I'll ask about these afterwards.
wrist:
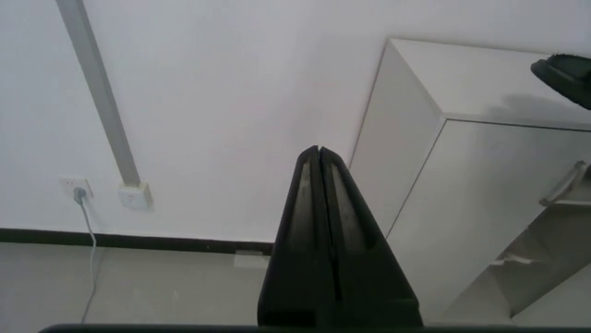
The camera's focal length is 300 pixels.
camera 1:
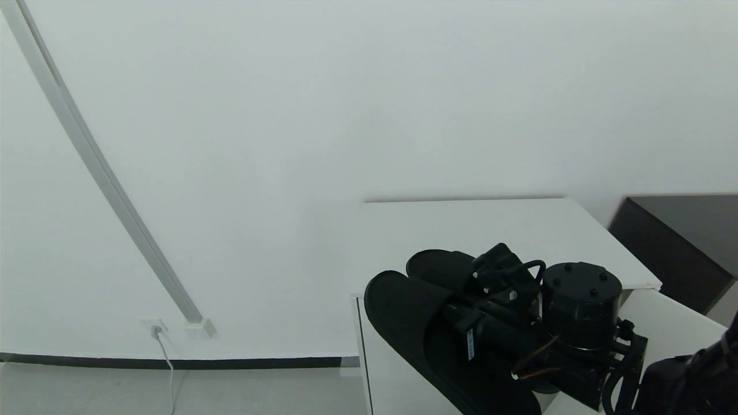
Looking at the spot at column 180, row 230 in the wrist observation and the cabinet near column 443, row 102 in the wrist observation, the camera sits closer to the cabinet near column 443, row 102 in the wrist observation.
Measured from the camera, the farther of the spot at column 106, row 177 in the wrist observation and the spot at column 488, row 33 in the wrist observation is the spot at column 106, row 177 in the wrist observation.
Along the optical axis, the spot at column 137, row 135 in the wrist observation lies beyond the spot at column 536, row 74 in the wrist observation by 0.413 metres.
